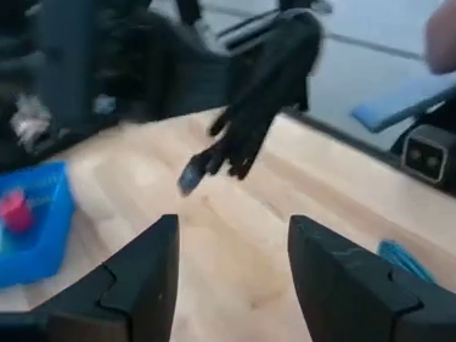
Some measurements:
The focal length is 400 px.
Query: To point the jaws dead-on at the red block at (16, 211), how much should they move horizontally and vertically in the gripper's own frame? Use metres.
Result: 0.232 m to the left and 0.160 m down
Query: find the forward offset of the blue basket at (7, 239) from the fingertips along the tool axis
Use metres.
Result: 0.306 m
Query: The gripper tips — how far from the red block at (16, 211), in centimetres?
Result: 43.2 cm
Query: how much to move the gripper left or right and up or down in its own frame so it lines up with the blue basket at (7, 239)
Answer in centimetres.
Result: 23.7 cm to the left and 18.6 cm down
